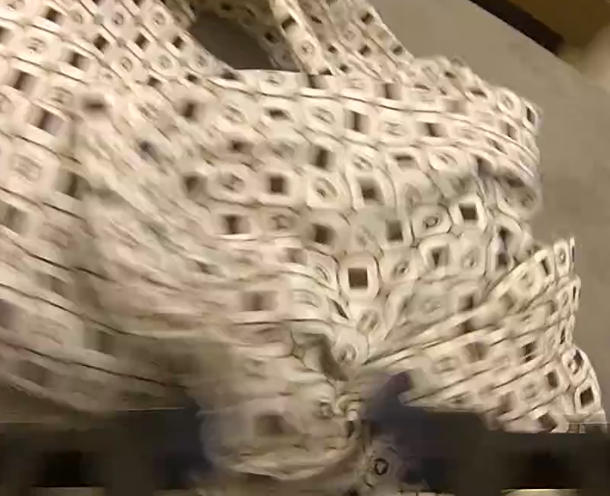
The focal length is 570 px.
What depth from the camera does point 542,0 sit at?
4.801ft

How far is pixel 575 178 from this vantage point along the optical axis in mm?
431

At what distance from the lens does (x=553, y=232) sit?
1.219 ft

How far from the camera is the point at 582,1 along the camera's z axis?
145.5cm

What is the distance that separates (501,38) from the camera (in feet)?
1.663

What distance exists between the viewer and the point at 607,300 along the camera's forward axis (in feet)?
1.193

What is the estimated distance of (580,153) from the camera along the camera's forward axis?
0.465 meters

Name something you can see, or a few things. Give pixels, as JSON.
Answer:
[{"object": "patterned garment", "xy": [117, 171]}]

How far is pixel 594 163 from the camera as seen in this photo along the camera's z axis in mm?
471
